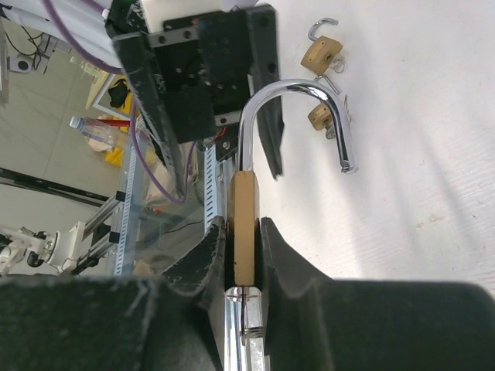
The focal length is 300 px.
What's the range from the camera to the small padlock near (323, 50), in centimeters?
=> Roughly 39.8 centimeters.
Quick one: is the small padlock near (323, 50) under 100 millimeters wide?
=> Yes.
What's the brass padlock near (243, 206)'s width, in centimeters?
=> About 1.1 centimeters, judging by the image.
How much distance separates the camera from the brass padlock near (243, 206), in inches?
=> About 5.0 inches from the camera.
